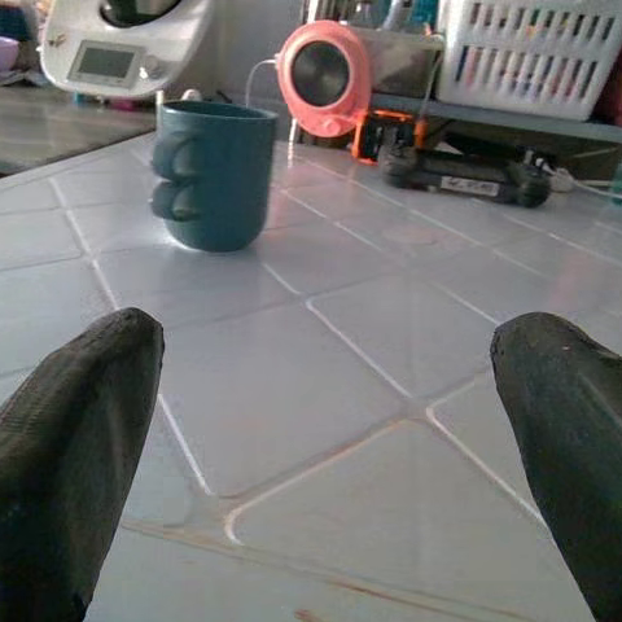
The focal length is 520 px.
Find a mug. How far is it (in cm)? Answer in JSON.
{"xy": [214, 148], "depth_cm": 30.9}
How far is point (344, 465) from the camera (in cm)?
19.0
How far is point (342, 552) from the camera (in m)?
0.157
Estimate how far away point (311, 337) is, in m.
0.270
